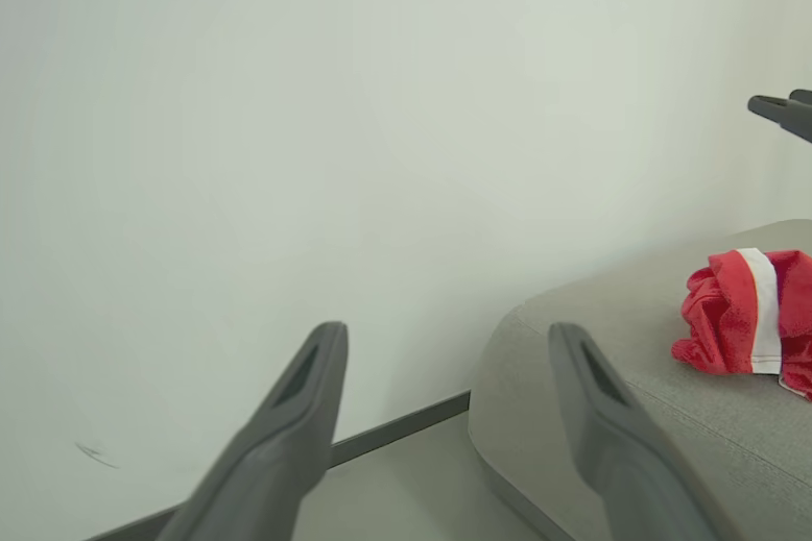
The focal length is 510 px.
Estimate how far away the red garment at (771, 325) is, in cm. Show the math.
Real size ≈ 12.4 cm
Edges: (759, 372), (792, 251)
Size in pixels = √((792 − 759)² + (372 − 251)²) = 125 px
Depth = focal length × real size ÷ size in pixels = 510 × 12.4 ÷ 125 = 50.6 cm
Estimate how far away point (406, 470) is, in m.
0.902
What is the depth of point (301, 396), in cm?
8.4
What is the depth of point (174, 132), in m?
0.562
